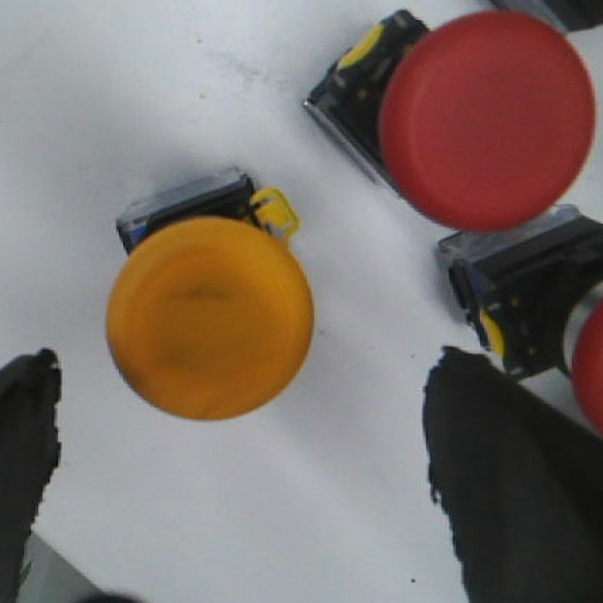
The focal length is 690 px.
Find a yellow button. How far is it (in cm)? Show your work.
Position in the image: (211, 319)
Opposite edges: (106, 319), (313, 319)
Size in the image = 313 − 106 = 207 px
True size ≈ 3.8 cm
Depth = focal length × true size ÷ size in the image = 690 × 3.8 ÷ 207 = 12.7 cm
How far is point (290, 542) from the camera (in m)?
0.222
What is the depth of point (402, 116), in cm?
12.1
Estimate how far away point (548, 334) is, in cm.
16.4
